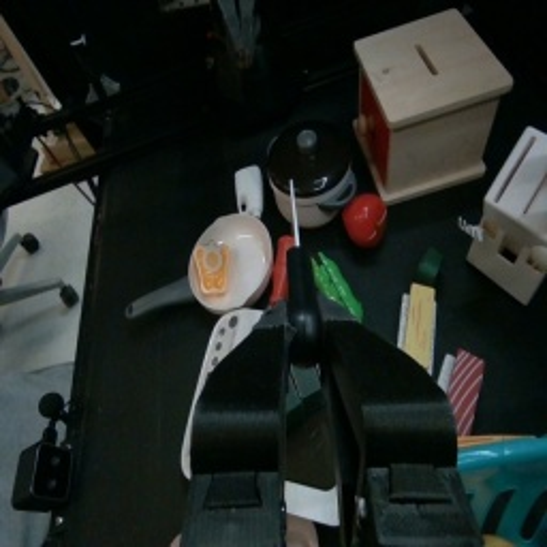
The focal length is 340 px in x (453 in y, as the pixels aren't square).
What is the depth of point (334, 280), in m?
0.409
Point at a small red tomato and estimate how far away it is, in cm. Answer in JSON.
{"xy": [362, 214], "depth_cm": 42.7}
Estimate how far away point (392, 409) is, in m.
0.076
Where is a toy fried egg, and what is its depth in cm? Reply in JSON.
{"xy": [212, 270], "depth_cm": 45.8}
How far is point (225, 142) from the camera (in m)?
0.606
